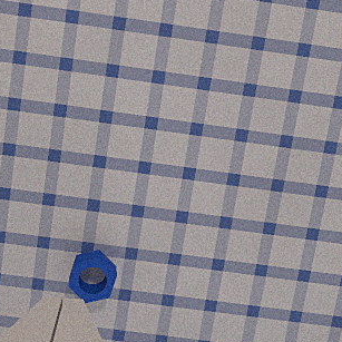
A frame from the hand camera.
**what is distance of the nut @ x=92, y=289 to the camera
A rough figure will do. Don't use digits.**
nineteen centimetres

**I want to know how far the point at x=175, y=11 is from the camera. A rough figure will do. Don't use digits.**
eighteen centimetres

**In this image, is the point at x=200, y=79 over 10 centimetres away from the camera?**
yes

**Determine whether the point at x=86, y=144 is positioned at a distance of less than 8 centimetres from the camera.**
no

